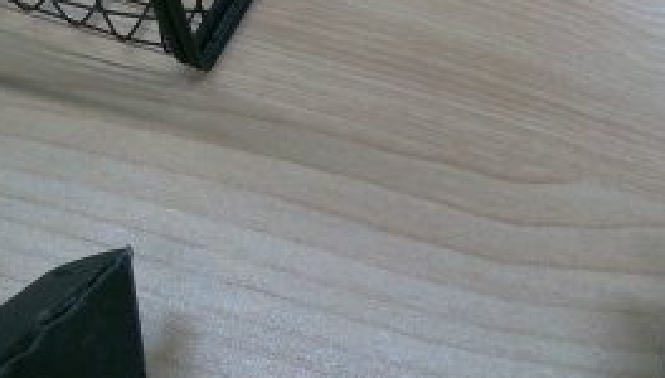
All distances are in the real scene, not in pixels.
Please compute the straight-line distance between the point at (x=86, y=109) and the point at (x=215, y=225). 44 millimeters
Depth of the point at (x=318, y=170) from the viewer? 116 millimeters
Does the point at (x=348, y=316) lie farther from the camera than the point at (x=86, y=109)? no
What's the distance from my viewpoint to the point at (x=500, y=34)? 134 millimeters
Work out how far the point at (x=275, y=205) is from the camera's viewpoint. 112 millimeters
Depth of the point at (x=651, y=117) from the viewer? 120 millimeters
